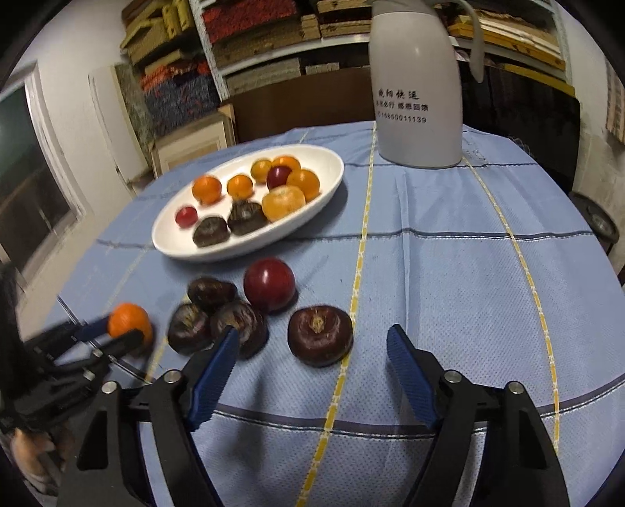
what depth is point 520,242 at 0.168 meters.
Please report how much more distance separates the camera from point 238,124 than from point 346,132. 0.570 meters.
What's the depth of point 508,294 in this frame? 0.141 meters.
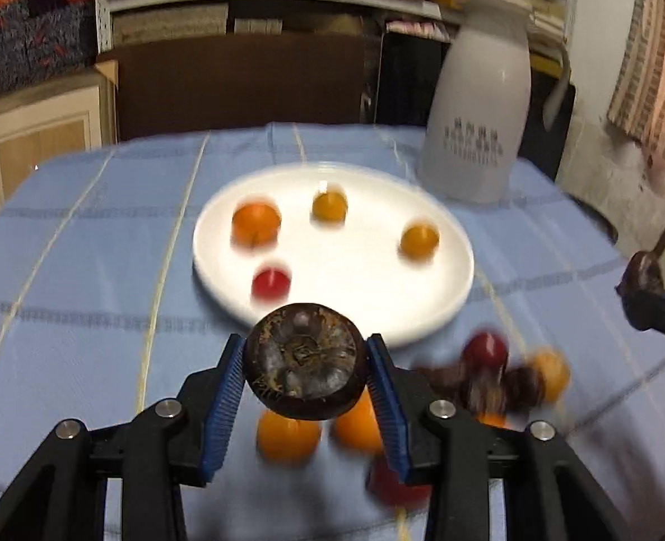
what depth is point 411,231 at 0.321 meters.
What's the depth of point 144,379 in this frame? 0.211 meters.
